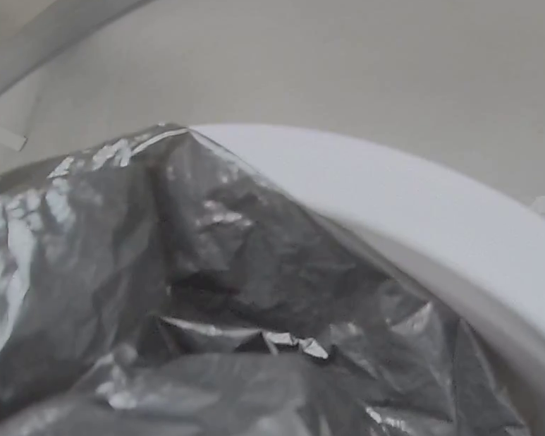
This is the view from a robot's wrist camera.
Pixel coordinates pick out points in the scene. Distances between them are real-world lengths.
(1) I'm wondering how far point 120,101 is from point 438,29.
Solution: 41.2 centimetres
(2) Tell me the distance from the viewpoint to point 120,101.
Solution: 51.1 centimetres
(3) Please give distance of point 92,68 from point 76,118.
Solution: 10.2 centimetres
